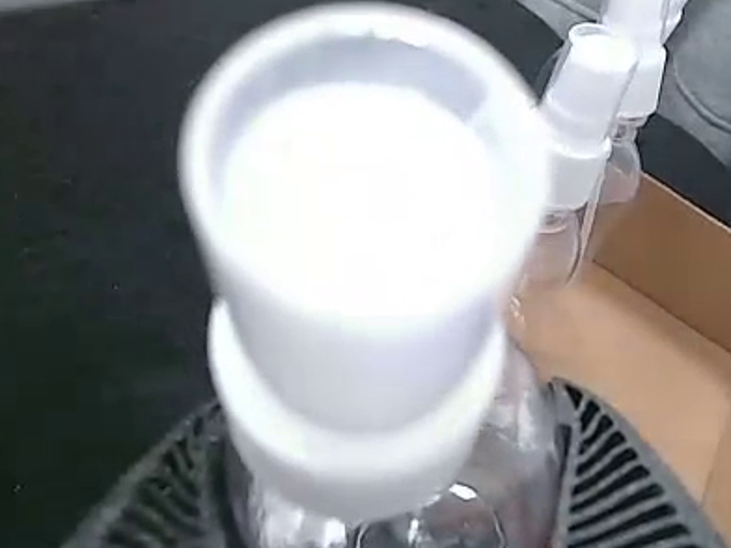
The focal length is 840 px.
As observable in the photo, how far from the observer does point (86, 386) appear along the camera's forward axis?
0.263 meters

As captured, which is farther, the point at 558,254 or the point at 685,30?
the point at 685,30

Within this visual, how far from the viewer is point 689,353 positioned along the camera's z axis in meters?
0.346

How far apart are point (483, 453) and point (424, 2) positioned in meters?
0.430

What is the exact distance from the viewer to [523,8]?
0.536 m

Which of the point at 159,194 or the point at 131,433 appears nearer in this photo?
the point at 131,433

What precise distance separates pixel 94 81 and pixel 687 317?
270 mm

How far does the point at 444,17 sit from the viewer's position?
491 millimetres

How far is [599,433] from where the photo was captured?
0.365 ft

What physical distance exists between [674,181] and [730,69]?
25.3cm

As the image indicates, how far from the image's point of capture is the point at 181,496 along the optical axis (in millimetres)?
105

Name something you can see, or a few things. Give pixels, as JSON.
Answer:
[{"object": "clear bottle", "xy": [379, 547]}]

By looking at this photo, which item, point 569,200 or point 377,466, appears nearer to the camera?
point 377,466

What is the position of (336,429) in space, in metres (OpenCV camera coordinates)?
(-0.003, 0.016, 0.090)

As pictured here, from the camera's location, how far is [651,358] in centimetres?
33.8

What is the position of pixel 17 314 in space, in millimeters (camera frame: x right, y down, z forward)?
(-108, 13, 273)

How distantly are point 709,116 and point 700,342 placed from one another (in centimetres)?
38.6

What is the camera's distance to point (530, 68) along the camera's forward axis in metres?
0.482
